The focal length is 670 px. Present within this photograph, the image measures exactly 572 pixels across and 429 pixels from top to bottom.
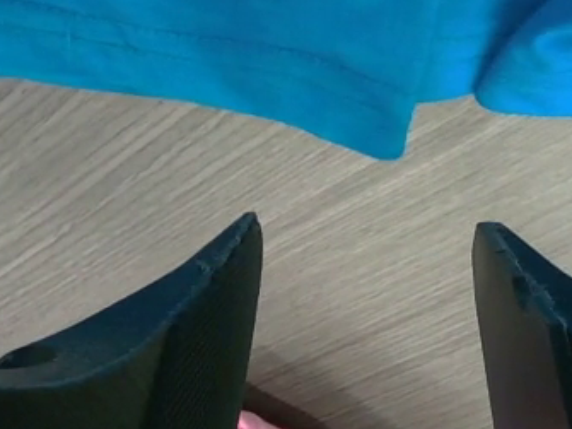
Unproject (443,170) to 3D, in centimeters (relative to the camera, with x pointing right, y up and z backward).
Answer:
(4.5, 1.3, -18.9)

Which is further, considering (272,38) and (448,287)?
(448,287)

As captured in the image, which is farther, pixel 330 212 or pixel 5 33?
pixel 330 212

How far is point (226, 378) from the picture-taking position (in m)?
0.116

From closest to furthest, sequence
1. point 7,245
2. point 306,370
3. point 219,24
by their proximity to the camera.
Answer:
point 219,24 < point 7,245 < point 306,370

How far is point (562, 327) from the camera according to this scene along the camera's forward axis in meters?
0.083

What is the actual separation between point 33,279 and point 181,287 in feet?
0.490

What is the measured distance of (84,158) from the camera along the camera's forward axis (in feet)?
0.640

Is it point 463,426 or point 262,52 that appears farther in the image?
point 463,426

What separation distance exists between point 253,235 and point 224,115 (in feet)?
0.167

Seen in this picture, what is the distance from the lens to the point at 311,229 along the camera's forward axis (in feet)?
0.696

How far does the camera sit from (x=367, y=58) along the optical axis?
0.160 metres

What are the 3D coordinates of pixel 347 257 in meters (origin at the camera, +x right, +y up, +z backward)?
(0.020, -0.014, -0.221)

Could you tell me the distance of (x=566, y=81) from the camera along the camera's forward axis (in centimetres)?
14.6

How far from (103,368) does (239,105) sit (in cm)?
11.1

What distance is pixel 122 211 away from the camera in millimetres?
211

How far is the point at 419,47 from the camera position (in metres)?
0.156

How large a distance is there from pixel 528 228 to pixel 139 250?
4.88 inches

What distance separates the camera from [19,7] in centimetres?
15.9

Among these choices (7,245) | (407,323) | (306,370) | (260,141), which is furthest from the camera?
(306,370)

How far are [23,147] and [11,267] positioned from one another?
0.056 metres

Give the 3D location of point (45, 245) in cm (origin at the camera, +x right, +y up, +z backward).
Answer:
(-7.4, -0.9, -22.5)

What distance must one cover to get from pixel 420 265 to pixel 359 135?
0.211 feet
